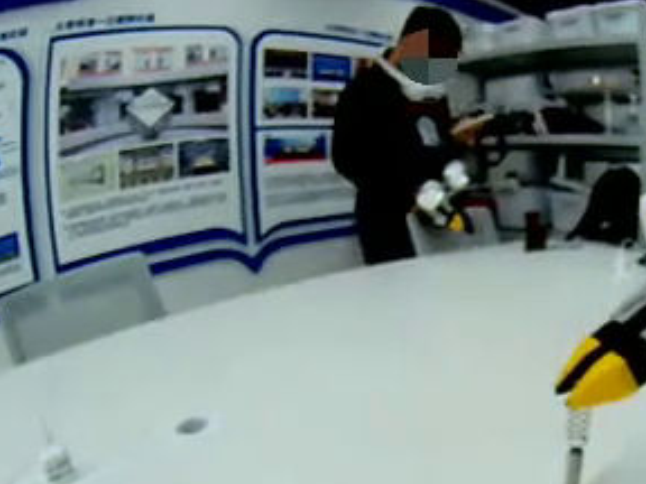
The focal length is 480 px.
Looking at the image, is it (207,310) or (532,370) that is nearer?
(532,370)

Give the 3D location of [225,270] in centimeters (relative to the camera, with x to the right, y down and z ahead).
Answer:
(-49.4, 12.1, 238.4)

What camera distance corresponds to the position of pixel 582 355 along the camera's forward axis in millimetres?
286

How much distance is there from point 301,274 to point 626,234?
171.0 cm

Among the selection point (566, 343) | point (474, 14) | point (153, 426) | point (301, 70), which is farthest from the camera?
point (474, 14)

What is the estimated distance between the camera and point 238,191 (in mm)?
2389

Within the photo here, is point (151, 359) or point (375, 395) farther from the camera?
point (151, 359)

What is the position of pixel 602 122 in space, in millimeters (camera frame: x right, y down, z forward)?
(1322, -683, 2057)

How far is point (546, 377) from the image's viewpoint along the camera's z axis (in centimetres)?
52.8

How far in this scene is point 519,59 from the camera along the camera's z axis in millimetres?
2637

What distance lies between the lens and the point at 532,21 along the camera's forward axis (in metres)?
2.45

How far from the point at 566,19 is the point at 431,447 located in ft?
8.72

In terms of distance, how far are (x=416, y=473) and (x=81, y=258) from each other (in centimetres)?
199.1

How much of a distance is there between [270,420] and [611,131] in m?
2.19

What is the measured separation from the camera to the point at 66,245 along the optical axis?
1920 mm

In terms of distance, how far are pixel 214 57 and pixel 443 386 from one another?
215.0 cm

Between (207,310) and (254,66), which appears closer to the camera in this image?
(207,310)

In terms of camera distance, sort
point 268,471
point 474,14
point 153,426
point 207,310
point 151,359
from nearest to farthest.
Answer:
point 268,471 → point 153,426 → point 151,359 → point 207,310 → point 474,14

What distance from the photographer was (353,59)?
267.2 cm

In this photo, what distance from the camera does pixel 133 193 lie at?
2087 mm

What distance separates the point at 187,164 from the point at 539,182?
1.99 metres

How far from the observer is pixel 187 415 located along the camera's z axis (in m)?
0.55

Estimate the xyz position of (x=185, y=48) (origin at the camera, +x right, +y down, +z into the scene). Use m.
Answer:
(-0.714, -0.964, 2.142)
